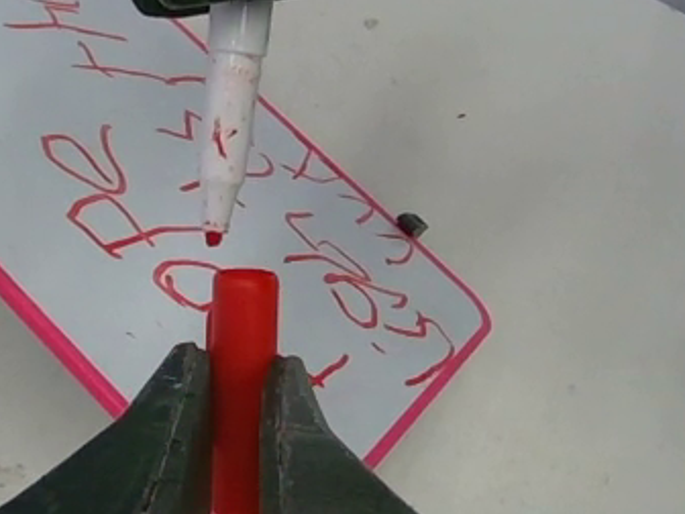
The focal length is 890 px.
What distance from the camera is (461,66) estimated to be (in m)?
0.653

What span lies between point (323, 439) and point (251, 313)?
42mm

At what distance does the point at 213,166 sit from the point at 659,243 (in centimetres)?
53.6

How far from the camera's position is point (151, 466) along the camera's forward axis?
93mm

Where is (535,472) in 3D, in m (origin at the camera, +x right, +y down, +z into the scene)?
(0.109, 0.123, 0.513)

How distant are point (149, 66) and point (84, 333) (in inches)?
9.10

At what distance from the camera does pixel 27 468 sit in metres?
0.435

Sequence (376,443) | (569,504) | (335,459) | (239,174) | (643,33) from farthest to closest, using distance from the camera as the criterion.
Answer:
1. (643,33)
2. (569,504)
3. (376,443)
4. (239,174)
5. (335,459)

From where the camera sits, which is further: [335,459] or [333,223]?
[333,223]

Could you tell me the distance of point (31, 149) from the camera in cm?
36.3

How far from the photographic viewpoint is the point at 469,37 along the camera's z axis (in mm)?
669

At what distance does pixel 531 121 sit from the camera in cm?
64.6

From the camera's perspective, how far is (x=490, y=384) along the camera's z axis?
533 millimetres

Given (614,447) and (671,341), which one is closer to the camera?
(614,447)

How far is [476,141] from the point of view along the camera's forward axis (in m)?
0.622

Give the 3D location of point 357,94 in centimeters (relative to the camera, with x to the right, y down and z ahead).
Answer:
(0.9, -11.1, 61.4)

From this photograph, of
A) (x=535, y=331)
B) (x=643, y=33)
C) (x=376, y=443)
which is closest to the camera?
(x=376, y=443)

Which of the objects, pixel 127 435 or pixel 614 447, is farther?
pixel 614 447

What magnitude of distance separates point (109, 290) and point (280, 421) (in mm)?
234

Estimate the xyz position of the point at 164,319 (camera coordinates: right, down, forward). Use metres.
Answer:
(-0.069, 0.024, 0.336)

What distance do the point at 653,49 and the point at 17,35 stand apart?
502 mm

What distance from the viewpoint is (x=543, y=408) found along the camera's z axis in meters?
0.535

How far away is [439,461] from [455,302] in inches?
3.53
